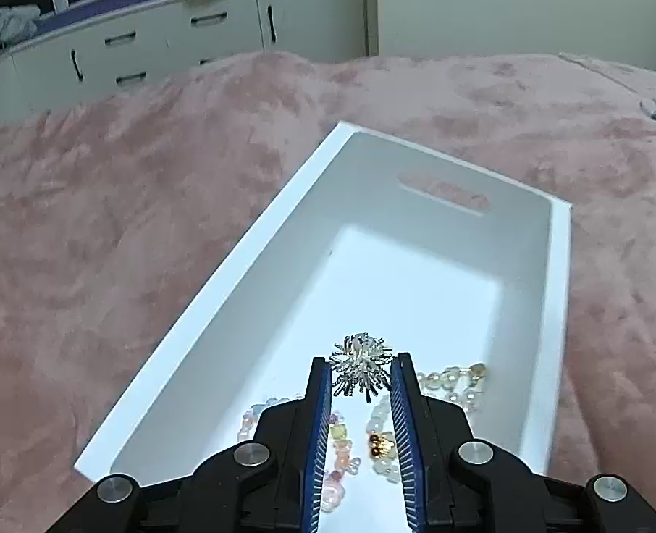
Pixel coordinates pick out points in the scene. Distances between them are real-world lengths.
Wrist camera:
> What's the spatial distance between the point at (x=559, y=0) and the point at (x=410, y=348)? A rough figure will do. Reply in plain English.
Looks like 1313 mm.
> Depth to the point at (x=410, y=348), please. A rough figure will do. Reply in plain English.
It's roughly 317 mm from the lens.
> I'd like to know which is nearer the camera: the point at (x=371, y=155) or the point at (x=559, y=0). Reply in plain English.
I'd say the point at (x=371, y=155).
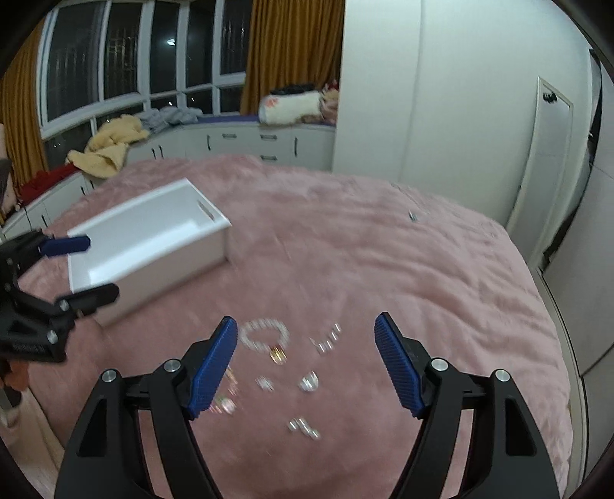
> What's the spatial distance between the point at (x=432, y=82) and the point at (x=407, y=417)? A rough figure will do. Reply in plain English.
Looks like 1348 mm.
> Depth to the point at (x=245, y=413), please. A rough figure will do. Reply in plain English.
It's roughly 239 mm from the lens.
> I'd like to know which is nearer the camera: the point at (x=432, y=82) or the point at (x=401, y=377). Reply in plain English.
I'd say the point at (x=401, y=377).
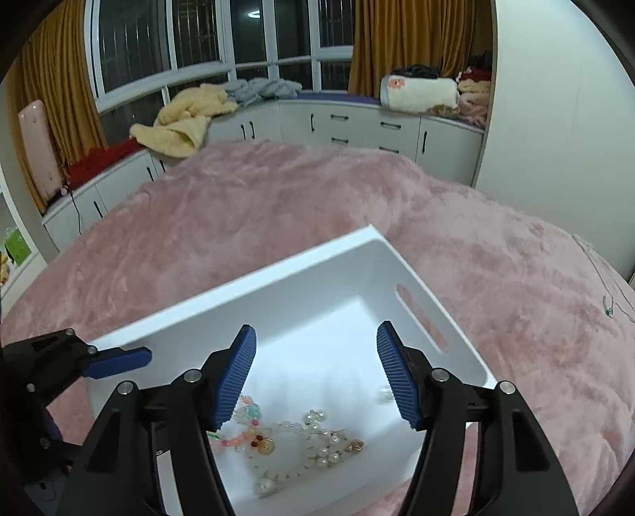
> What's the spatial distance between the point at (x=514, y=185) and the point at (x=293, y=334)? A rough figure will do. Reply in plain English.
Looks like 1105 mm.
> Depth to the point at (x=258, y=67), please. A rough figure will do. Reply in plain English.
It's roughly 1832 mm from the lens.
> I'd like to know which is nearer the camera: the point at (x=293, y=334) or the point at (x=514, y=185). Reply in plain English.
I'd say the point at (x=293, y=334).
